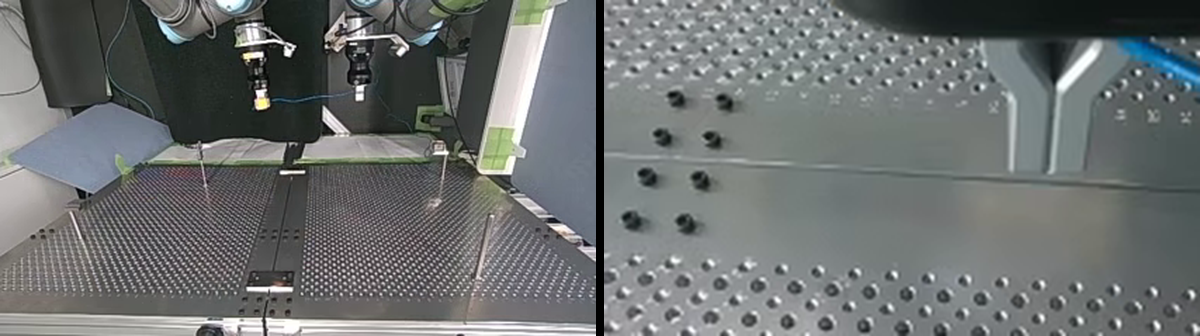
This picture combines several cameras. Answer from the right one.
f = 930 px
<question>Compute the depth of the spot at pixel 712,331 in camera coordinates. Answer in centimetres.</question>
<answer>49.3 cm</answer>
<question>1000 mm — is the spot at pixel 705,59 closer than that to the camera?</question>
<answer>yes</answer>
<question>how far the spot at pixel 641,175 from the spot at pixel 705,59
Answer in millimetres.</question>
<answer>96 mm</answer>
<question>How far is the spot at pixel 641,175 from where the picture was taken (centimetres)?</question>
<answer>55.3 cm</answer>
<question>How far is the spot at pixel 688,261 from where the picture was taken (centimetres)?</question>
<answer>51.9 cm</answer>
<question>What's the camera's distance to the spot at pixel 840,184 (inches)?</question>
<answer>21.4 in</answer>
